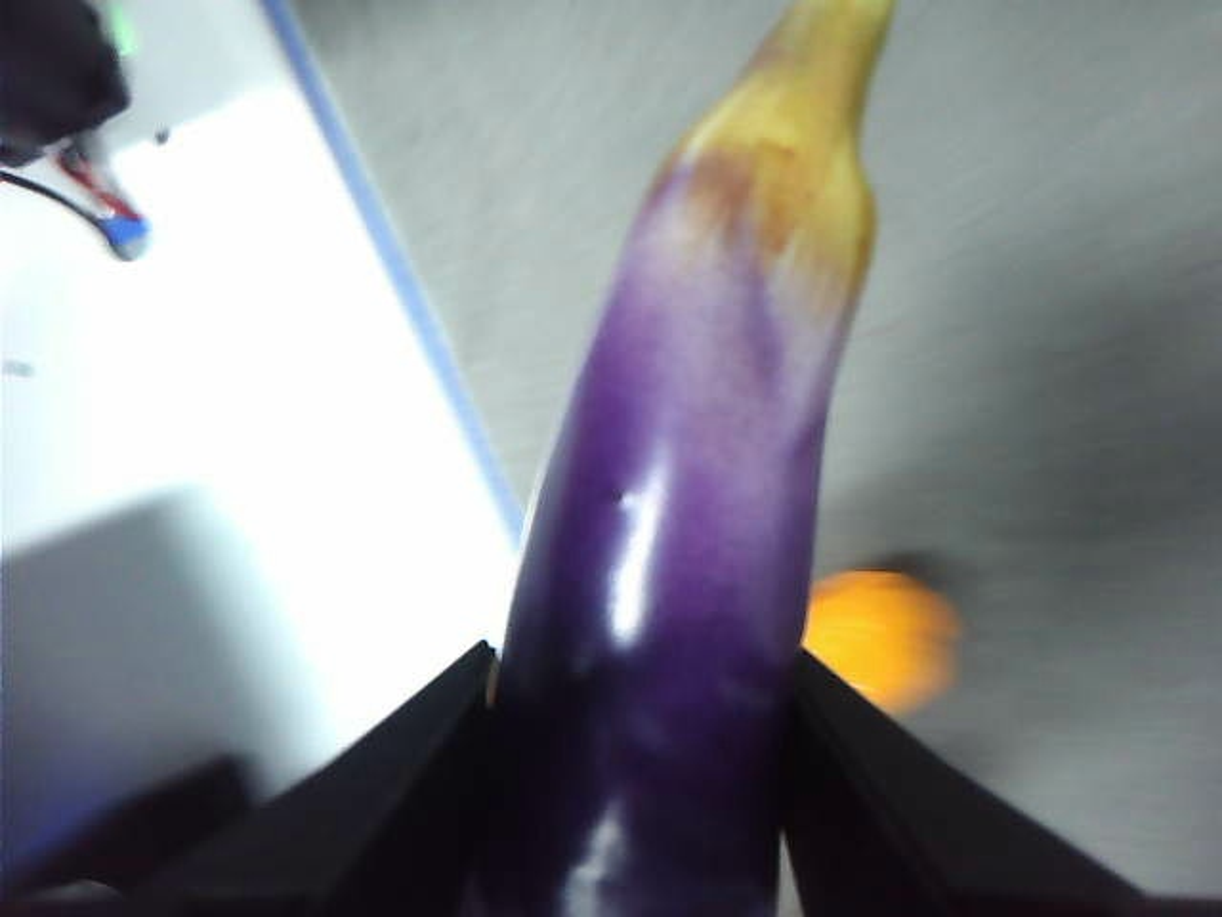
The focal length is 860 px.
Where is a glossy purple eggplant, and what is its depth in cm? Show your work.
Pixel: (669, 575)
Edge pixels: (557, 439), (820, 478)
Apparent size = sqrt((820 - 557)^2 + (478 - 439)^2) = 266 px
Real size: about 3.0 cm
Depth = focal length * real size / apparent size = 860 * 3.0 / 266 = 9.7 cm
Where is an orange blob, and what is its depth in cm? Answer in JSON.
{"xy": [879, 640], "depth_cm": 27.1}
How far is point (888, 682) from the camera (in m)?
0.274
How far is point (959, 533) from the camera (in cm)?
29.8
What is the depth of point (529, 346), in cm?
30.9
